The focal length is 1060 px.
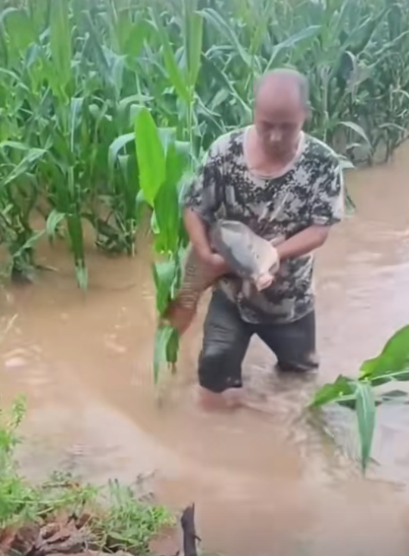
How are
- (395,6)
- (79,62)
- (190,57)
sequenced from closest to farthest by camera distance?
(190,57) < (79,62) < (395,6)

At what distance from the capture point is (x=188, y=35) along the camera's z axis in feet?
8.36

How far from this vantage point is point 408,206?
140 inches

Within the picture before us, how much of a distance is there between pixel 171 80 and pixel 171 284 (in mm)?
541

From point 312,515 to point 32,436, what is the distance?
617 millimetres

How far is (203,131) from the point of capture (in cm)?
299

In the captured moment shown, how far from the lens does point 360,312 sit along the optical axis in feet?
9.00

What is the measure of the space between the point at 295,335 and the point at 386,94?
2016 millimetres

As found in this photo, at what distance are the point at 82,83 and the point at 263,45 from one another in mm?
772

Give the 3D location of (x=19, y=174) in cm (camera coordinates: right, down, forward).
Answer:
(-48, -27, 275)

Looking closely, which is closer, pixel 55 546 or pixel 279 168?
pixel 55 546

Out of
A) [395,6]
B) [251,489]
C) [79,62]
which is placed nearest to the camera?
[251,489]

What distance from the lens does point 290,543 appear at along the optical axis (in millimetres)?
1785

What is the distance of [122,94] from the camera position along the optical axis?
121 inches

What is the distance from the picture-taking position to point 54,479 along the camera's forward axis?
1.86 metres

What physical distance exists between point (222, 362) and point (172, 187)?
39cm

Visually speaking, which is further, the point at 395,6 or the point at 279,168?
the point at 395,6

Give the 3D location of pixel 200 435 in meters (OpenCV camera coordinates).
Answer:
(-0.01, 0.33, 2.19)

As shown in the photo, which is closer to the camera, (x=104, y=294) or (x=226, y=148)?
(x=226, y=148)

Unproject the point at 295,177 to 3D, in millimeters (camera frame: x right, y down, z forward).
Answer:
(179, -199, 2096)

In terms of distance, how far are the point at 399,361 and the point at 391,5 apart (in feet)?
7.73

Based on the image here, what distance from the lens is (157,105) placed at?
293cm

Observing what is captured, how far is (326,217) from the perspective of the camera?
2098 mm
